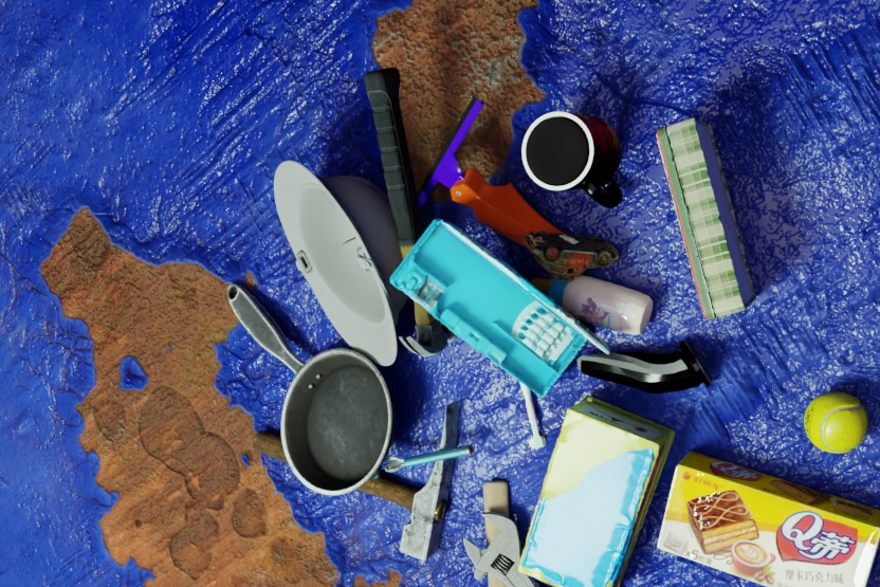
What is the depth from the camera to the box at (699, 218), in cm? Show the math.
Edge pixels: (681, 120), (733, 314)
Actual span parallel to the image plane ≈ 21.1 cm
Span in the image = √((733 − 681)² + (314 − 120)²) = 201 px
Focal length ≈ 970 px
Distance = focal length × actual span ÷ span in the image = 970 × 21.1 ÷ 201 = 101.8 cm
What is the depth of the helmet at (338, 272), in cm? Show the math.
Edge pixels: (323, 178), (386, 367)
Actual span parallel to the image plane ≈ 24.4 cm
Span in the image = √((386 − 323)² + (367 − 178)²) = 199 px
Distance = focal length × actual span ÷ span in the image = 970 × 24.4 ÷ 199 = 118.9 cm
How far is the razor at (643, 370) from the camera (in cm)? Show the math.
Edge pixels: (583, 373), (697, 358)
Actual span parallel to the image plane ≈ 13.3 cm
Span in the image = √((697 − 583)² + (373 − 358)²) = 115 px
Distance = focal length × actual span ÷ span in the image = 970 × 13.3 ÷ 115 = 112.2 cm
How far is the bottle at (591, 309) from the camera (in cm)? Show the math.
Edge pixels: (530, 280), (650, 317)
Actual span parallel to the image plane ≈ 14.5 cm
Span in the image = √((650 − 530)² + (317 − 280)²) = 126 px
Distance = focal length × actual span ÷ span in the image = 970 × 14.5 ÷ 126 = 111.6 cm
